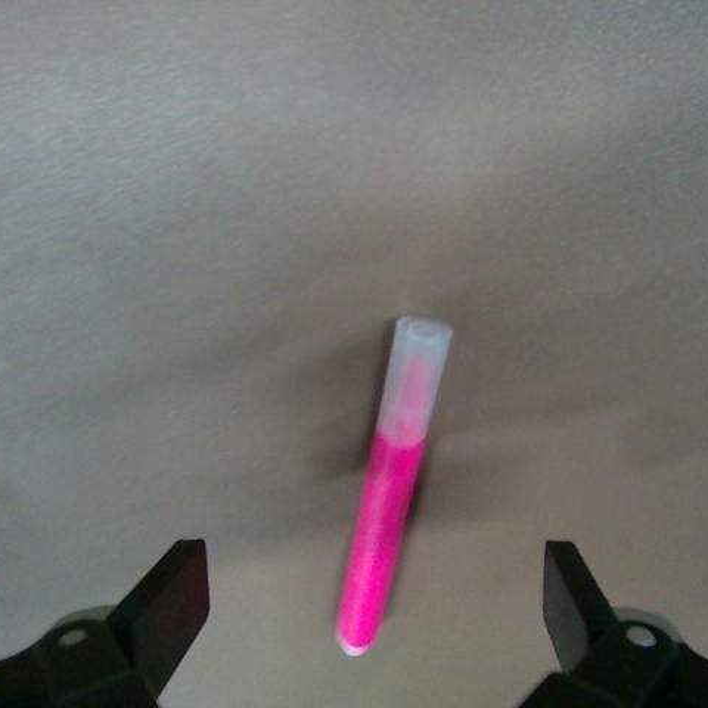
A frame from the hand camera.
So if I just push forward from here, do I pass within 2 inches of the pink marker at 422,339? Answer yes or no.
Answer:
No.
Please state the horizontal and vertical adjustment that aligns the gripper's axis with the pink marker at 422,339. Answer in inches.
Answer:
Right by 0.5 inches and up by 2.7 inches.
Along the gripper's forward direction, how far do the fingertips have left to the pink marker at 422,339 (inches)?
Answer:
0.3 inches.
